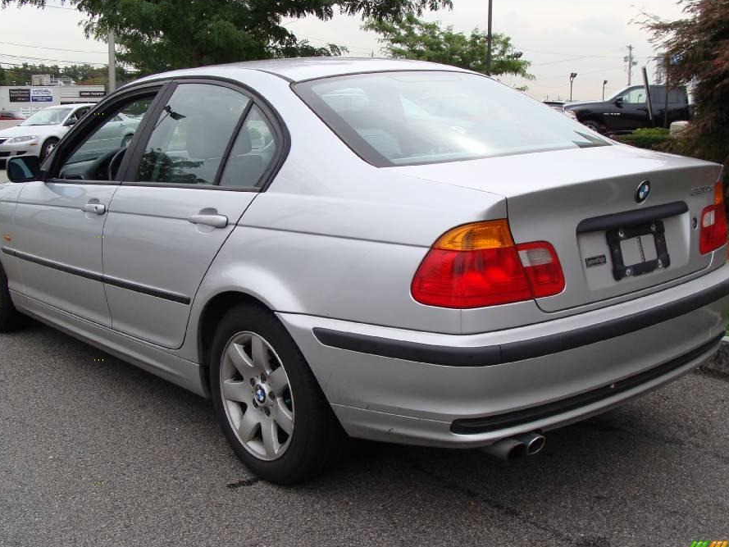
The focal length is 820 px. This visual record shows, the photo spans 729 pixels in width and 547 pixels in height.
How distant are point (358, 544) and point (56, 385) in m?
2.31

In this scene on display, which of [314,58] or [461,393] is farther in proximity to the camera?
[314,58]

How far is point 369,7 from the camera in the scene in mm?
13486

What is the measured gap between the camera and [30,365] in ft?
15.5

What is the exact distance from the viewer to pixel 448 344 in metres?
2.48

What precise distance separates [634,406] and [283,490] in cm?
178

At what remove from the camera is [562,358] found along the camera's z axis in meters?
2.58

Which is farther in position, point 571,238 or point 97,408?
point 97,408

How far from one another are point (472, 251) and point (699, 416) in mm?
1918

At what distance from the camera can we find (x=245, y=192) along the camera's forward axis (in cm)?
320

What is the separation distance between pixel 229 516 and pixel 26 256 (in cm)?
242

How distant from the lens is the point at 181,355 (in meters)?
3.51

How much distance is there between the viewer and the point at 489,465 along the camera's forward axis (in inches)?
132

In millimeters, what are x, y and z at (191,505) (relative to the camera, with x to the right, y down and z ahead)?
(-640, 858, 3046)

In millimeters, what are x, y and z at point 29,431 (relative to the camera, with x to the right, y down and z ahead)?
(-1530, 722, 3740)

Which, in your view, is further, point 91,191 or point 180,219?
point 91,191

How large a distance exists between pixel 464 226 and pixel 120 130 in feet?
8.17

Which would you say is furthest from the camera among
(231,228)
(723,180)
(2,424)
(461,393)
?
(723,180)

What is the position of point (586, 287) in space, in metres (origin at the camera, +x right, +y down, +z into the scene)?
(0.72, 0.05, 2.69)

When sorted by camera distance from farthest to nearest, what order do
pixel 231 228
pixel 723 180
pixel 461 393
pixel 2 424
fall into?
pixel 723 180 > pixel 2 424 > pixel 231 228 > pixel 461 393

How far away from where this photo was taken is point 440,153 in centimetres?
303

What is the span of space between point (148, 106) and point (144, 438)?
158 cm

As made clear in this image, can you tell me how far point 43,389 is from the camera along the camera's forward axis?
169 inches
